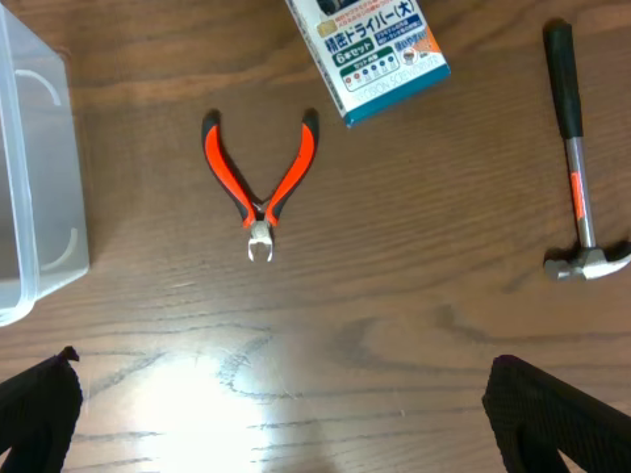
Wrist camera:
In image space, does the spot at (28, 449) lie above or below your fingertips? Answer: Below.
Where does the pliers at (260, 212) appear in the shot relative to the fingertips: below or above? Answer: Above.
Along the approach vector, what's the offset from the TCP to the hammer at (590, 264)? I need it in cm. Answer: 19.4 cm.
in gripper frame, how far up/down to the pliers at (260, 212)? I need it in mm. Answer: Down 43 mm.
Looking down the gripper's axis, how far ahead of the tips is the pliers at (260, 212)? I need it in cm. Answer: 21.7 cm.
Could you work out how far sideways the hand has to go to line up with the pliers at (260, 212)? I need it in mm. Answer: Left 14 mm.
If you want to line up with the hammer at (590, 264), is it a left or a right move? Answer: Right.
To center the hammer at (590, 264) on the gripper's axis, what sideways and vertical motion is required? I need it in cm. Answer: Right 22.0 cm; down 7.3 cm.
